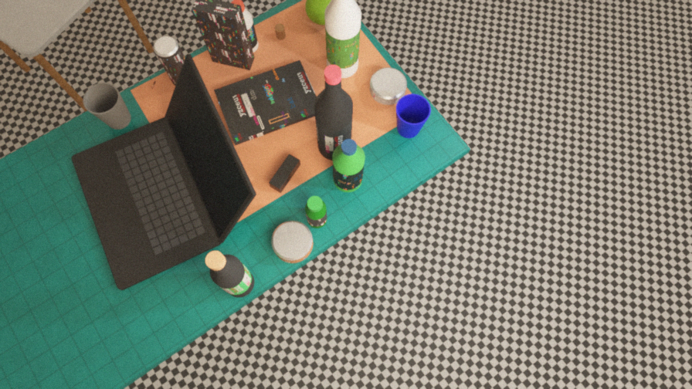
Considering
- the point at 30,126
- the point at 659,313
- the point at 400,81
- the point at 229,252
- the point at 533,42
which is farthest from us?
the point at 533,42

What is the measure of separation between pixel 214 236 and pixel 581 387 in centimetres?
148.5

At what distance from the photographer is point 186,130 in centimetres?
110.1

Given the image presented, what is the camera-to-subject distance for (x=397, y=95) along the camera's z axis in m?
1.179

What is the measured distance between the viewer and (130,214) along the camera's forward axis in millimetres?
1101

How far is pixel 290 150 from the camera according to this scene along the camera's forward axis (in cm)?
116.8

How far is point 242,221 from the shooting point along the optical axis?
3.648 feet

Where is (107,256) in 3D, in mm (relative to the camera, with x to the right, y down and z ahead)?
(-497, 130, 1070)

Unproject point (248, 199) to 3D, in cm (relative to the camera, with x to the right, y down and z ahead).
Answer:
(-18.1, 0.9, 95.0)

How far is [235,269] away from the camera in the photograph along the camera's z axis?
91.4 cm

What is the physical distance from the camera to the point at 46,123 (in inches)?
85.33

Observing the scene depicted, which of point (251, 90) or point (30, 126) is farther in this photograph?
point (30, 126)

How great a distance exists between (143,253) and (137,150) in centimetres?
23.8

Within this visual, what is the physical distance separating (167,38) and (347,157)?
47.9 cm

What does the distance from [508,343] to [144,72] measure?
1.872m

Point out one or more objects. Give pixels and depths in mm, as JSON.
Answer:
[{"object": "cup", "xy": [104, 102], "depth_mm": 1158}, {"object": "block", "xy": [284, 173], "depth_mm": 1120}, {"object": "bottle", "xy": [316, 212], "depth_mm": 1024}, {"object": "can", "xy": [170, 56], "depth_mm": 1099}]

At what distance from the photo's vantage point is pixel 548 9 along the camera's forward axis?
2.392 meters

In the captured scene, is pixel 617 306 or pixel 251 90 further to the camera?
pixel 617 306
